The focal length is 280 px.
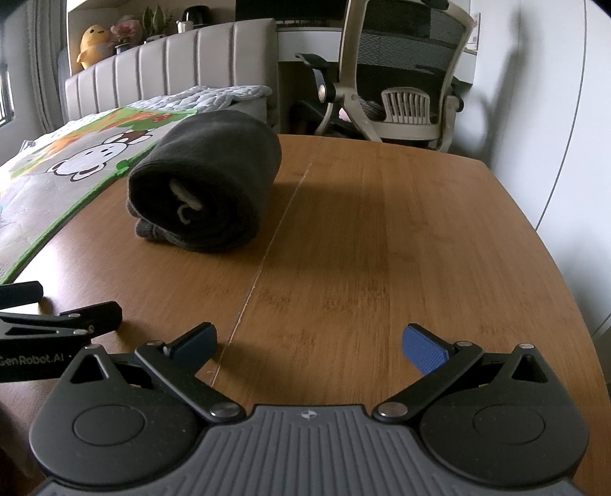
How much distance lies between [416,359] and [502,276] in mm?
132

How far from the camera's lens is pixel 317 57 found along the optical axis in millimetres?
705

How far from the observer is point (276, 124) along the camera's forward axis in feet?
4.11

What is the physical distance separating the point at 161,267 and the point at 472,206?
1.005ft

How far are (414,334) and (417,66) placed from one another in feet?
3.07

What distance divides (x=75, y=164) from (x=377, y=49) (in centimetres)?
81.6

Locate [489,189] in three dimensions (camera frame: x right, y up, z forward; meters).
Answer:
(0.233, 0.092, 0.308)

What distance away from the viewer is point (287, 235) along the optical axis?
225mm

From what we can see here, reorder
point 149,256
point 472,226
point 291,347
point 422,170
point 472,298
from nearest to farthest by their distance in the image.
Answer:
point 291,347, point 472,298, point 149,256, point 472,226, point 422,170

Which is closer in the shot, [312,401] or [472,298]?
[312,401]

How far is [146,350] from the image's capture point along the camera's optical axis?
0.08m

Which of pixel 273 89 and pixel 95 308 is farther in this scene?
pixel 273 89

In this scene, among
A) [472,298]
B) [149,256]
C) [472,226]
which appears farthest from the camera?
[472,226]

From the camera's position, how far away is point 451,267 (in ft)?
0.65

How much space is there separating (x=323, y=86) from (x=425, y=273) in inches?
27.95

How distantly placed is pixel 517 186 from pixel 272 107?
1048mm

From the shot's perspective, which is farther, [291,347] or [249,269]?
[249,269]

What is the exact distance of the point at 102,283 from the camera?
18.1cm

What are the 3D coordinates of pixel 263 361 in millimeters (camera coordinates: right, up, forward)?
(-24, -54, 144)

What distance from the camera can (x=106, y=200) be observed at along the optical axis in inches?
11.14

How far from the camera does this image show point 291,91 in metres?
1.37

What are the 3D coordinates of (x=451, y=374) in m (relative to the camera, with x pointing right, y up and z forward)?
(0.040, -0.032, 0.068)

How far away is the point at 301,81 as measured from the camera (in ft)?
4.45
